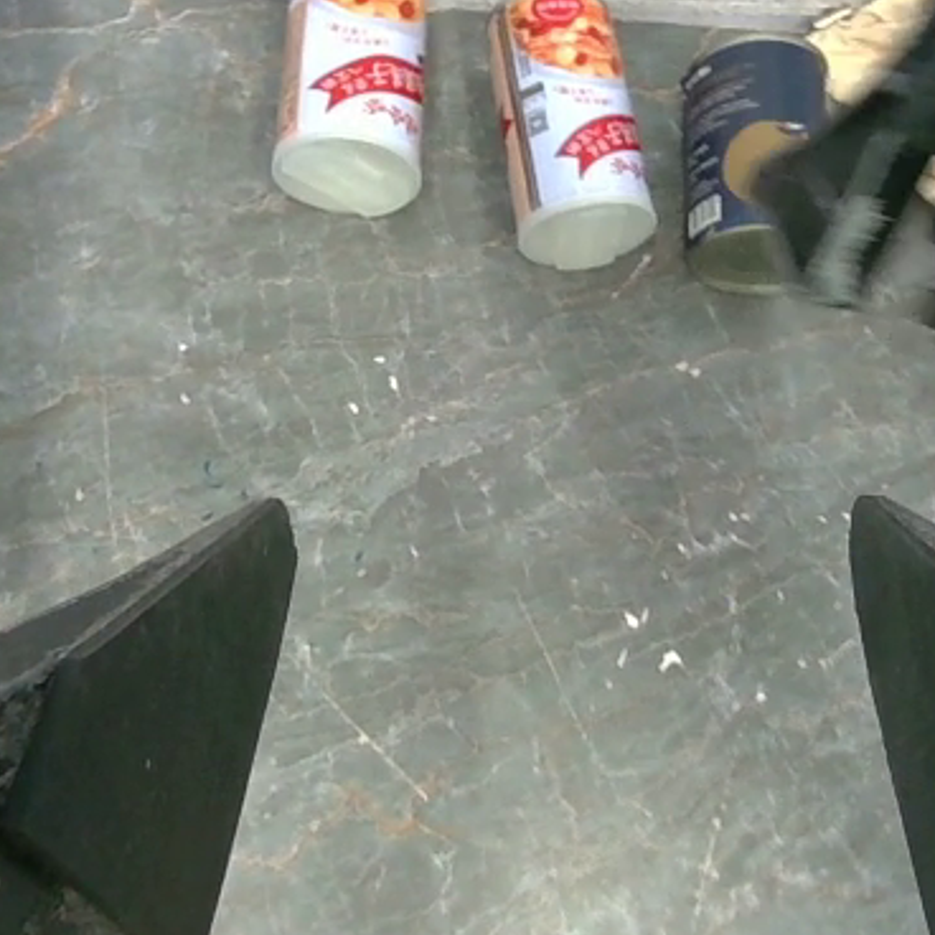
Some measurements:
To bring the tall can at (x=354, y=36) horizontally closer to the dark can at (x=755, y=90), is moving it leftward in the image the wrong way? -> yes
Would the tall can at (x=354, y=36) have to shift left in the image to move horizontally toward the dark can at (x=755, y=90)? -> no
